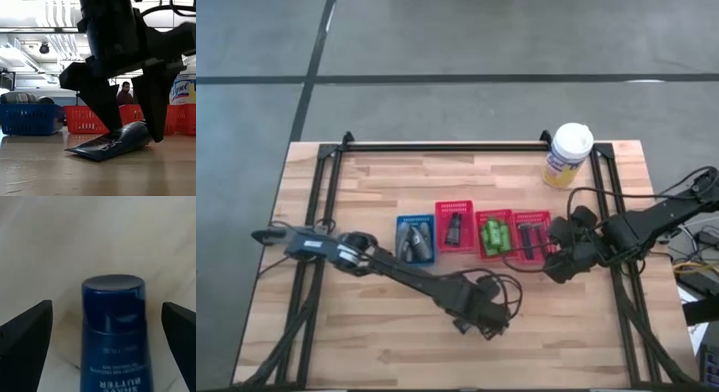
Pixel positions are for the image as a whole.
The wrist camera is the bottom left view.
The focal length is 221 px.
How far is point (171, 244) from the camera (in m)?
0.120
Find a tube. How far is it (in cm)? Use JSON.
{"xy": [111, 331], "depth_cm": 9.4}
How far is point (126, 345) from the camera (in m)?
0.095
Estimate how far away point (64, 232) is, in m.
0.117
